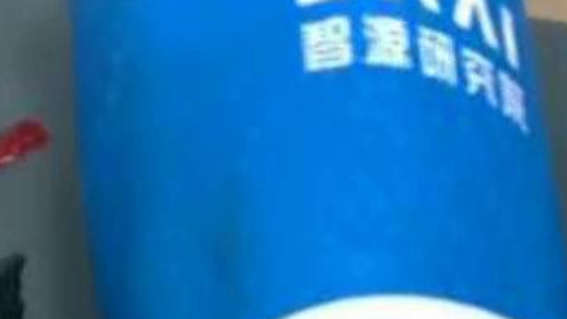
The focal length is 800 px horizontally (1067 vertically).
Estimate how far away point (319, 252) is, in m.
0.090
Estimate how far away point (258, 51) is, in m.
0.100
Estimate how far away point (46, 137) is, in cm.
18.1
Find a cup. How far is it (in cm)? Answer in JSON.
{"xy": [329, 198], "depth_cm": 9.2}
